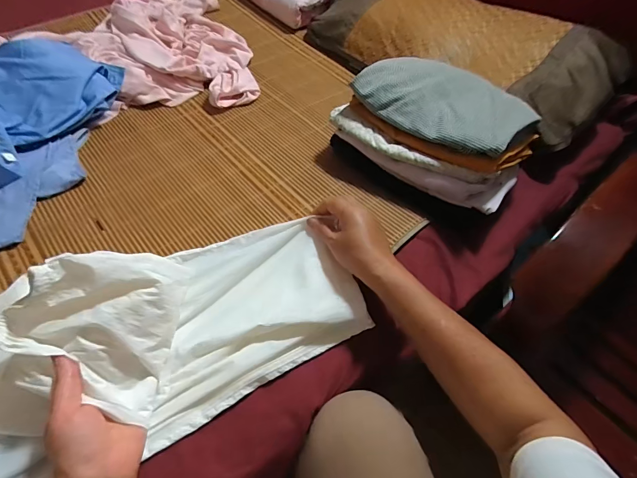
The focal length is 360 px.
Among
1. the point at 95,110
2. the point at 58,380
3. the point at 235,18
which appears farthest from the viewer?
the point at 235,18

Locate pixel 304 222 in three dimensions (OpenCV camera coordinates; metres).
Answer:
(-0.019, -0.023, 0.499)

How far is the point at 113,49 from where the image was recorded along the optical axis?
2.444ft

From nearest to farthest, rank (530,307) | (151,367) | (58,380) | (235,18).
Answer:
(58,380) → (151,367) → (530,307) → (235,18)

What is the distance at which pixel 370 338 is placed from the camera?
0.467 metres

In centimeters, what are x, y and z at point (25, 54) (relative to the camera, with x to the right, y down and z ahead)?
(-50.9, -32.1, 63.0)

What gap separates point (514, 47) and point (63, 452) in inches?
36.68

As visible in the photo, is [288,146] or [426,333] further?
[288,146]

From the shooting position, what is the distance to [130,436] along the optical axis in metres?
0.344

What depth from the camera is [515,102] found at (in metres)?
0.564

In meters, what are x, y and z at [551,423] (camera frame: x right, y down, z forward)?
(0.213, 0.168, 0.331)

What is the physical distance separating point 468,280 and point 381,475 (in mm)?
287

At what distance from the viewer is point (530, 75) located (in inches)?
25.70

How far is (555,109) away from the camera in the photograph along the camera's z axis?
646mm

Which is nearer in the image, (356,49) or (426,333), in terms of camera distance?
(426,333)

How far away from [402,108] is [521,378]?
0.408 meters

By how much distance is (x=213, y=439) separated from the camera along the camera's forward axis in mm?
382

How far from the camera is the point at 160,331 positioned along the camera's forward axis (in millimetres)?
389

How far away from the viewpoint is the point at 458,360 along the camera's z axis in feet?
1.216

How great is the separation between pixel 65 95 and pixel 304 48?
1.751 feet

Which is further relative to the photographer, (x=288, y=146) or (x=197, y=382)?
(x=288, y=146)

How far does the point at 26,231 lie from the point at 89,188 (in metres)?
0.108

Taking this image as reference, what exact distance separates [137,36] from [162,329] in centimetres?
70.9
